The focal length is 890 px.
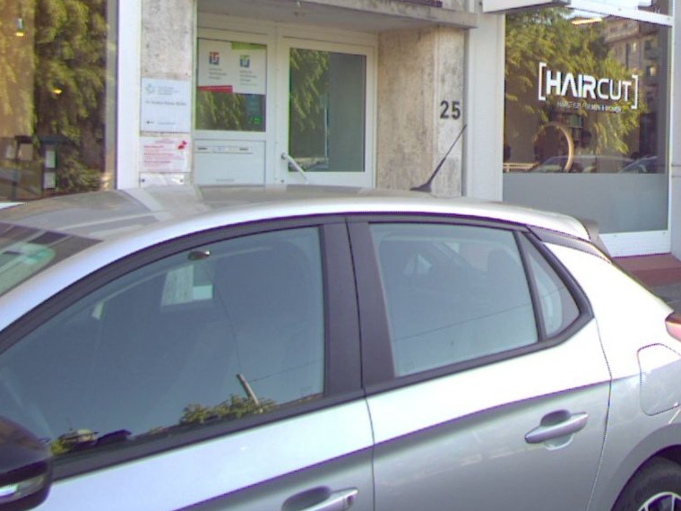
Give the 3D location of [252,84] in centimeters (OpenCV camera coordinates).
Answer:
(-73, -140, 764)

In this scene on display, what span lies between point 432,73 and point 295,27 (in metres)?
1.26

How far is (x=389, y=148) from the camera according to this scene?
818 cm

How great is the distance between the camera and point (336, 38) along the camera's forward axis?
8017 millimetres

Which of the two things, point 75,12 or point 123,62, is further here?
point 75,12

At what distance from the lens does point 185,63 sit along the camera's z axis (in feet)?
23.9

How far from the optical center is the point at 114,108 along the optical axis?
632cm

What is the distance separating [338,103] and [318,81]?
46 cm

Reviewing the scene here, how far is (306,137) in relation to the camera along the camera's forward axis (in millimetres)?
9474

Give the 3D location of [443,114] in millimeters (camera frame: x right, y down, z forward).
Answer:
(891, -1174, 7619)

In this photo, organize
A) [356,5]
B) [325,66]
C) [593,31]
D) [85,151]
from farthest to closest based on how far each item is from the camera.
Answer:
[593,31] → [325,66] → [85,151] → [356,5]

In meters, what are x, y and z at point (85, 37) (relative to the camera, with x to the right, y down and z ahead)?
(-2.02, -1.70, 7.44)

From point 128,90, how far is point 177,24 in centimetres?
56

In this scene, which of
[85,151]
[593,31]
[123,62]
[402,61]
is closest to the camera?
[123,62]

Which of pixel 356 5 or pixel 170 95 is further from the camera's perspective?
pixel 356 5

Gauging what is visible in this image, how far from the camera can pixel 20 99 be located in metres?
9.14

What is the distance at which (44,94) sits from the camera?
8.42m

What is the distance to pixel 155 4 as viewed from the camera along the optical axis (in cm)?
624

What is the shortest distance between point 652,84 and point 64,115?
6.12 meters

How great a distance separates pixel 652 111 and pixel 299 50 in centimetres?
401

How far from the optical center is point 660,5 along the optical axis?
9.30 metres

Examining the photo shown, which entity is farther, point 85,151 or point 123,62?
point 85,151

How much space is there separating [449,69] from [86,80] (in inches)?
116
